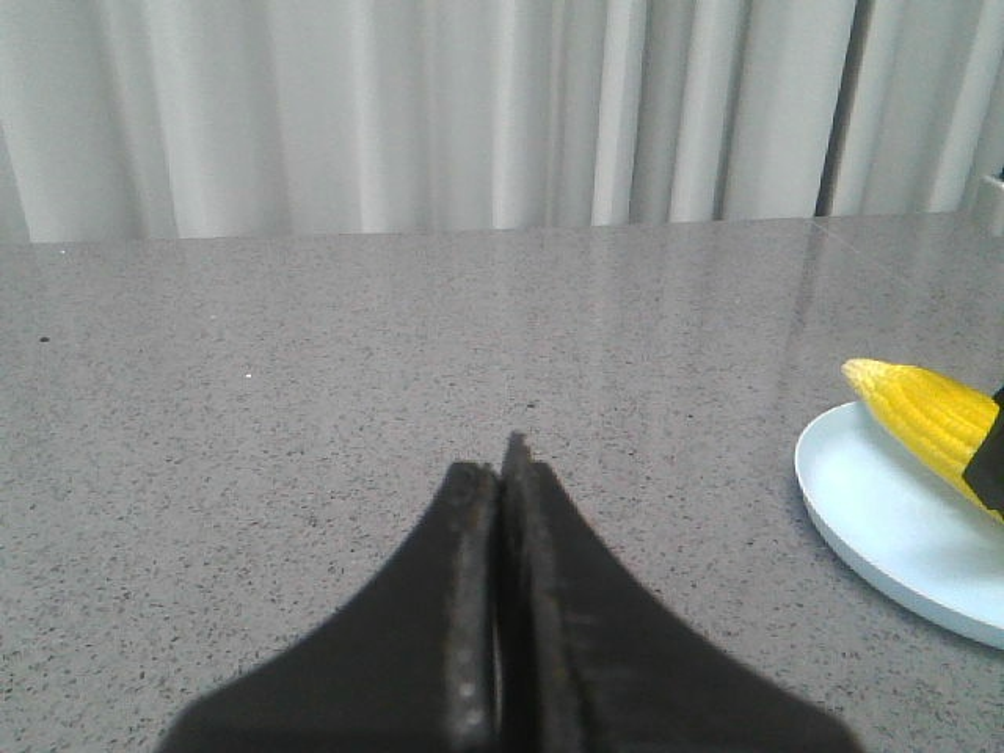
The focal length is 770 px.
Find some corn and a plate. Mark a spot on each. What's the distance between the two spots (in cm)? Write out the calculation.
Corn: at (938, 416), depth ≈ 39.4 cm
Plate: at (890, 518), depth ≈ 38.7 cm
Difference in the image plane ≈ 5.8 cm
Depth difference = 39.4 - 38.7 = 0.7 cm
Distance = √(difference in the image plane² + depth difference²) = √(5.8² + 0.7²) = 5.8 cm
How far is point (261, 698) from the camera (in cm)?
6.1
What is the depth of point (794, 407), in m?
0.484
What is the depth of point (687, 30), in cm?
74.4
